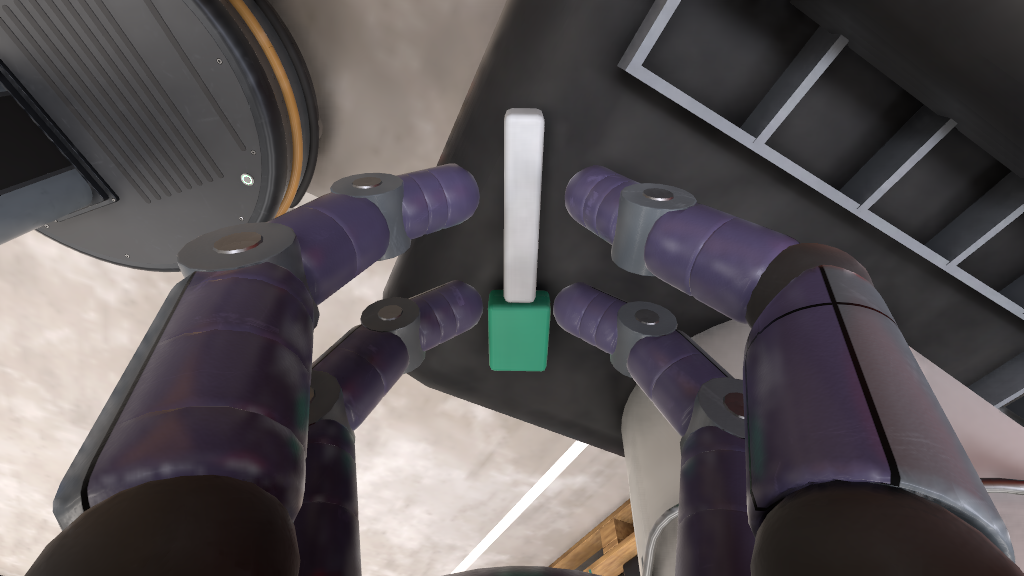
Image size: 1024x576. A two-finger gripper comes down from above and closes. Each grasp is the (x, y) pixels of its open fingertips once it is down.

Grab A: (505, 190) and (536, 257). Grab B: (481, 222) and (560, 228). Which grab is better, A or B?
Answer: B

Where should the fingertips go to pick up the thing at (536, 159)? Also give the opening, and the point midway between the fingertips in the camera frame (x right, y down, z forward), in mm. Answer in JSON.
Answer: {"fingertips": [[484, 251], [559, 252]], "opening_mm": 37, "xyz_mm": [5, -18, 211]}

